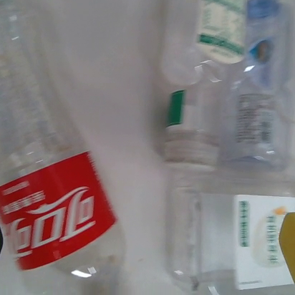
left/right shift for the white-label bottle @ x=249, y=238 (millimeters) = right: 74
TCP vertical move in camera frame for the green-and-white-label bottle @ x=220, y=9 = up
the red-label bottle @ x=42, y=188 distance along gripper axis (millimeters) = 43
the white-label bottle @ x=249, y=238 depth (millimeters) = 186
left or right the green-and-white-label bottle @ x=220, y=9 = right
